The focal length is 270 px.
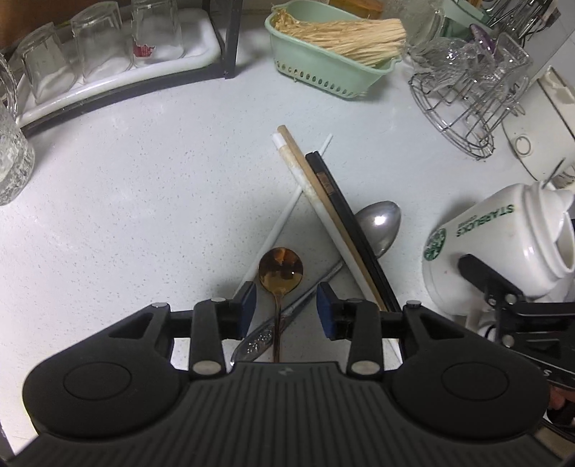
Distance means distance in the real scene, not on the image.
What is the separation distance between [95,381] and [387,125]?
1.038 ft

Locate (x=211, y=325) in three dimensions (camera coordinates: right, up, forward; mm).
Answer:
(-25, -32, 82)

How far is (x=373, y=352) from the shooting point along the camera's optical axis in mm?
67

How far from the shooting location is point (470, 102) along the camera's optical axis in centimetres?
34.5

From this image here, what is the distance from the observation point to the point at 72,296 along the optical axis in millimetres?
147

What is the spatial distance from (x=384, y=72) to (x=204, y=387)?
0.263 m

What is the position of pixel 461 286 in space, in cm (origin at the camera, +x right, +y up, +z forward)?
(13.1, -4.5, 16.8)

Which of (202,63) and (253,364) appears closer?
(253,364)

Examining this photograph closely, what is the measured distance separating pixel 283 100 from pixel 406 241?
18.1 centimetres

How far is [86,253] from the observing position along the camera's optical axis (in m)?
0.161

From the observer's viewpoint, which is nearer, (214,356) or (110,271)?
(214,356)

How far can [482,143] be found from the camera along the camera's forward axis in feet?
1.042

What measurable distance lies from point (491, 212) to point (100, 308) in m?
0.280

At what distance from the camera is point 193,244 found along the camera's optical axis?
18.3cm

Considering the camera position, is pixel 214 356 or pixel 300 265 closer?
pixel 214 356

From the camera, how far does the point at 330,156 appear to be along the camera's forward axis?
23.6cm

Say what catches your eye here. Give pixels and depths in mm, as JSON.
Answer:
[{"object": "copper-coloured metal spoon", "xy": [280, 270], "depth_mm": 178}, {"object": "silver metal spoon", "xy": [379, 225], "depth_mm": 199}, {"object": "speckled white table", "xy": [125, 201], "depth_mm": 182}]

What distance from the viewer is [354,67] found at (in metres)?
0.211
